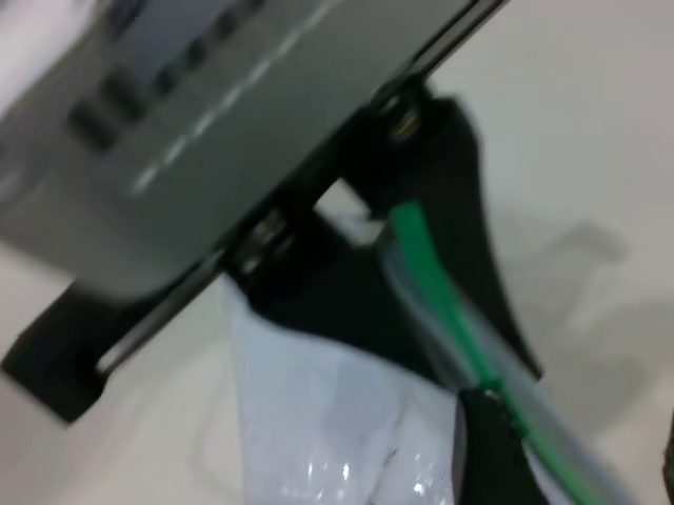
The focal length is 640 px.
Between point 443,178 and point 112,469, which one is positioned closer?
point 443,178

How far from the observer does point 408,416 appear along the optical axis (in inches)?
12.03

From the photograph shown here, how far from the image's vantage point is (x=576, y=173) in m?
0.322

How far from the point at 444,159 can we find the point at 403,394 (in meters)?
0.203

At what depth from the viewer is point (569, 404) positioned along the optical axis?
11.03 inches

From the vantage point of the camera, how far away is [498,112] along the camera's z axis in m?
0.355

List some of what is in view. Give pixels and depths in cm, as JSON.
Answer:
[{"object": "strip", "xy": [464, 338], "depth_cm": 12.8}]

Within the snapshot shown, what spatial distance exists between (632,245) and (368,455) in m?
0.157

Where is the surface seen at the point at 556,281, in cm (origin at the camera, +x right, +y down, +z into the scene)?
(10.6, 1.1, 30.4)

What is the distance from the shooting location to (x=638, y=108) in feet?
1.058

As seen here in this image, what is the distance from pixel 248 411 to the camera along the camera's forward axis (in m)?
0.342

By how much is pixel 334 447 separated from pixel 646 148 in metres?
0.210

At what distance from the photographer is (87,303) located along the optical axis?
0.126m

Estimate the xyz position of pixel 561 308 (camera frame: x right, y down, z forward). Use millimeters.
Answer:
(107, 24, 298)

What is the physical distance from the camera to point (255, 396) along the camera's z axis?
1.127 ft

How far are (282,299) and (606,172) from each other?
0.782ft

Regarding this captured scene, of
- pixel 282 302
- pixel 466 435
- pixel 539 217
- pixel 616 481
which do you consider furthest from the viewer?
pixel 539 217

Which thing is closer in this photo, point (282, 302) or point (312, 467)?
point (282, 302)
